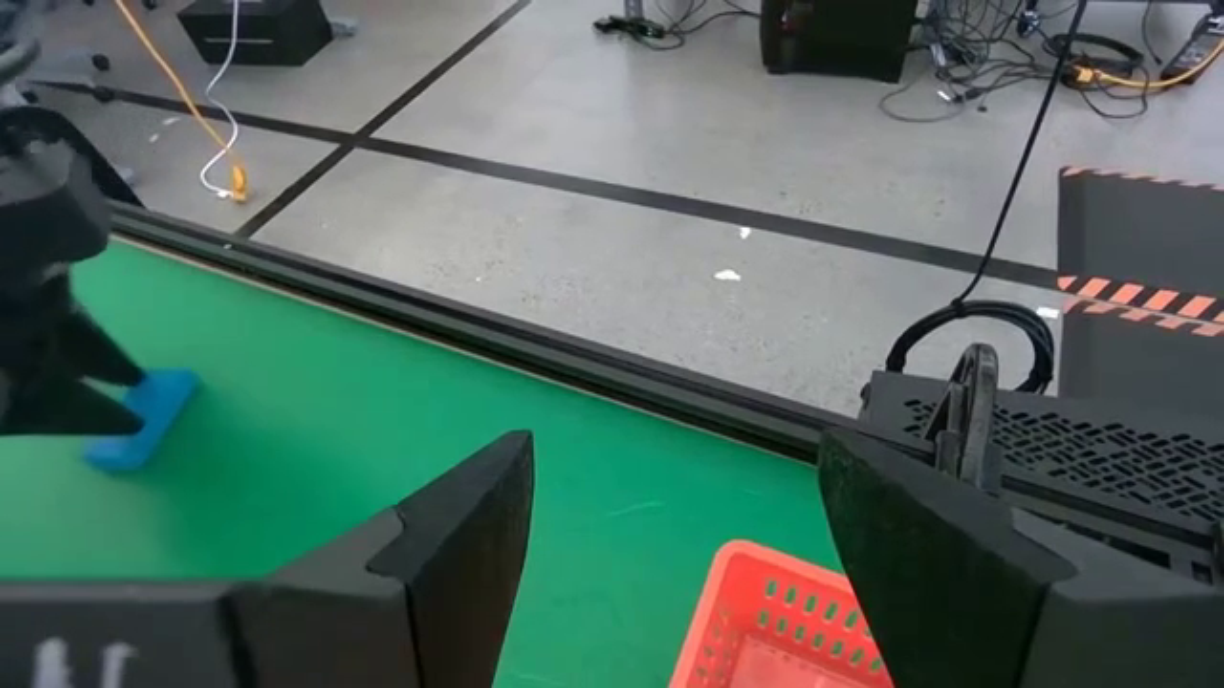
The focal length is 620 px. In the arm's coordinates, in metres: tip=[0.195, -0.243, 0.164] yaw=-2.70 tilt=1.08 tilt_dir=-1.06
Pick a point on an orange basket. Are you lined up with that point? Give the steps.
Orange basket: at (779, 637)
Spot straight below the gripper: (693, 641)
Error right in the image ≈ 0.031 m
Error up in the image ≈ 0.013 m
Image right, in the arm's axes = (cos(yaw), sin(yaw)) = (cos(-2.70), sin(-2.70)) = (-0.904, -0.427)
Image up, in the arm's axes = (-sin(yaw), cos(yaw)) = (0.427, -0.904)
Move = error right * image right + error up * image up = 0.031 * (-0.904, -0.427) + 0.013 * (0.427, -0.904) = (-0.022, -0.025) m
Goal = tip + move = (0.195, -0.243) + (-0.022, -0.025) = (0.173, -0.268) m
Distance to move = sqrt((-0.022)^2 + (-0.025)^2) = 0.033 m
Lined up (within 0.02 m)? 0.033 >= 0.02, so no
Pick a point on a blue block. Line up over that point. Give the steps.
Blue block: at (159, 398)
Spot straight below the gripper: (693, 641)
Error right in the image ≈ -0.304 m
Error up in the image ≈ 0.156 m
Image right, in the arm's axes = (cos(yaw), sin(yaw)) = (cos(-2.70), sin(-2.70)) = (-0.904, -0.427)
Image up, in the arm's axes = (-sin(yaw), cos(yaw)) = (0.427, -0.904)
Move = error right * image right + error up * image up = -0.304 * (-0.904, -0.427) + 0.156 * (0.427, -0.904) = (0.341, -0.011) m
Goal = tip + move = (0.195, -0.243) + (0.341, -0.011) = (0.536, -0.254) m
Distance to move = sqrt(0.341^2 + (-0.011)^2) = 0.341 m
Lined up to begin with (within 0.02 m)? 0.341 >= 0.02, so no
